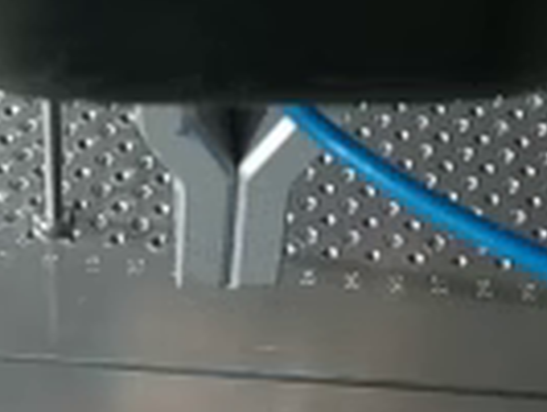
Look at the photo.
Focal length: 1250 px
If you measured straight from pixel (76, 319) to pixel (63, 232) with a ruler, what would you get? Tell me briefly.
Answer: Pixel (76, 319) and pixel (63, 232) sit about 50 mm from each other.
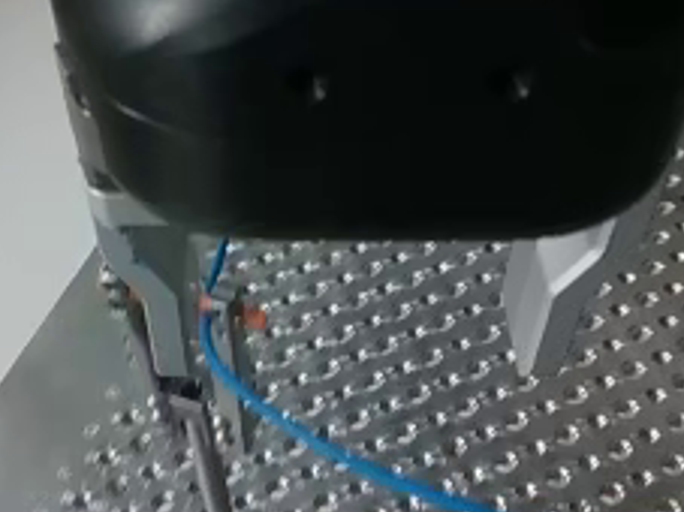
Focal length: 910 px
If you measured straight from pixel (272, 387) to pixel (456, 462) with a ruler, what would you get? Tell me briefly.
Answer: Pixel (272, 387) and pixel (456, 462) sit about 81 mm from each other.
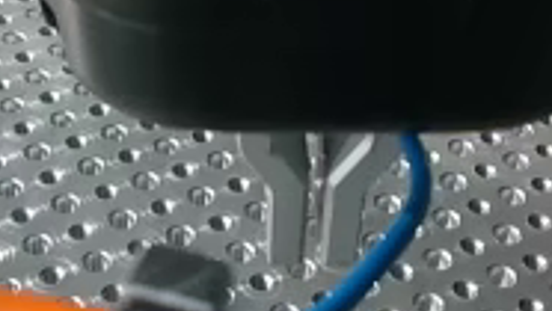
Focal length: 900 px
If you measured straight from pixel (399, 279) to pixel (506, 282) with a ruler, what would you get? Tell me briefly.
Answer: Pixel (399, 279) and pixel (506, 282) sit about 34 mm from each other.
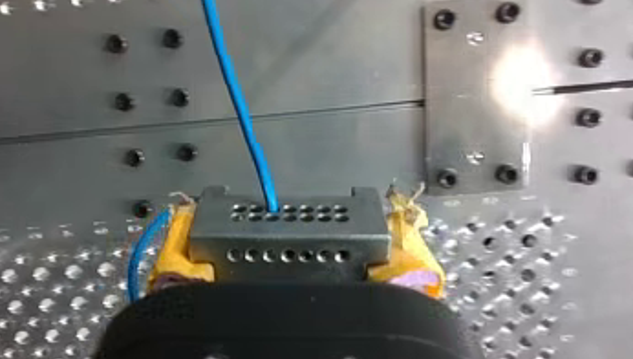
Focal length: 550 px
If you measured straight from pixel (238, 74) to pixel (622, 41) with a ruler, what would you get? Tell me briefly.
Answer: Pixel (238, 74) and pixel (622, 41) sit about 209 mm from each other.
